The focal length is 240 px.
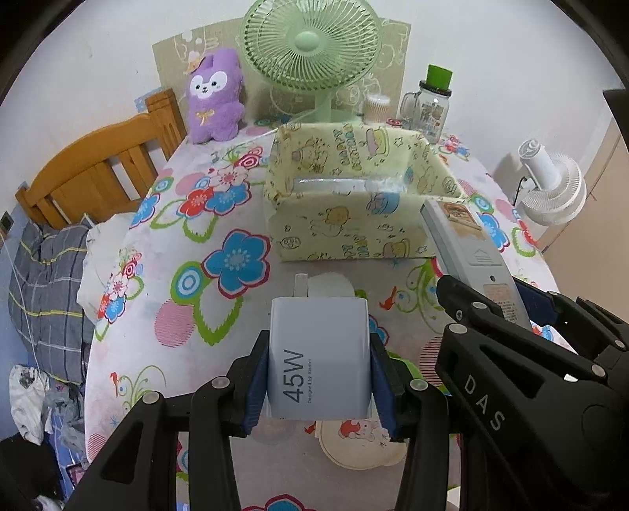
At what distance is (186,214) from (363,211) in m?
0.271

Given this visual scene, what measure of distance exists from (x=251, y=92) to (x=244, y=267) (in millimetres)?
466

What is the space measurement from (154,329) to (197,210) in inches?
7.35

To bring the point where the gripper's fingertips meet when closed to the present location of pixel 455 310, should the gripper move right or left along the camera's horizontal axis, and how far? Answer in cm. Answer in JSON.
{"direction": "right", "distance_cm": 7.1}

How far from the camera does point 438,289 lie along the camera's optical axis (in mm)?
135

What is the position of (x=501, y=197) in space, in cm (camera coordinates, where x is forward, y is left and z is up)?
(36.2, -36.9, 15.5)

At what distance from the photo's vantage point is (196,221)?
0.311m

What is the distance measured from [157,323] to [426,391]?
0.274 meters

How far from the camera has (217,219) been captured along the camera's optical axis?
310 mm

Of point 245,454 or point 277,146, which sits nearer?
point 245,454

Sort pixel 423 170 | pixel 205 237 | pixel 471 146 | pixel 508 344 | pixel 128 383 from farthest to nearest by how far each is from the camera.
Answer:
pixel 471 146
pixel 205 237
pixel 423 170
pixel 128 383
pixel 508 344

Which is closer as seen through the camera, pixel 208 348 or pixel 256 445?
pixel 256 445

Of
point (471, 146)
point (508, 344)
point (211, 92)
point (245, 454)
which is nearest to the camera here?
point (508, 344)

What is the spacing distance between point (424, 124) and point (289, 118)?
30.7cm

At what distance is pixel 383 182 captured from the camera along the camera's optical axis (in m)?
0.332

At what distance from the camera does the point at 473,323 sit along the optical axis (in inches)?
3.29

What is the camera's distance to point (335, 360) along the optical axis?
0.097 meters

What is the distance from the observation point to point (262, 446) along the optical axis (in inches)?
6.78

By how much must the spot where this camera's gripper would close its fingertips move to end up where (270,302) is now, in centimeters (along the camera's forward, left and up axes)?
(11.6, 4.8, 0.6)

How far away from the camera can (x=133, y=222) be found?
0.317 metres

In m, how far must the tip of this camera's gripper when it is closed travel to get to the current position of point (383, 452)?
0.127

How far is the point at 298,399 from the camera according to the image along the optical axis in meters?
0.091

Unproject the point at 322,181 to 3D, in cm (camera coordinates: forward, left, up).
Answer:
(33.4, -0.7, 13.6)

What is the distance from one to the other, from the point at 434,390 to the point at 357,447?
13.4cm

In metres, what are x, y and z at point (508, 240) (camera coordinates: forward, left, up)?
(0.300, -0.312, 0.056)

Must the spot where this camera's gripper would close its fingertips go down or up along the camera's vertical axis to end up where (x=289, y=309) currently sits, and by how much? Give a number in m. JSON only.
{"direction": "up", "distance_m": 0.019}

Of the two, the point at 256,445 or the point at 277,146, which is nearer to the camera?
the point at 256,445
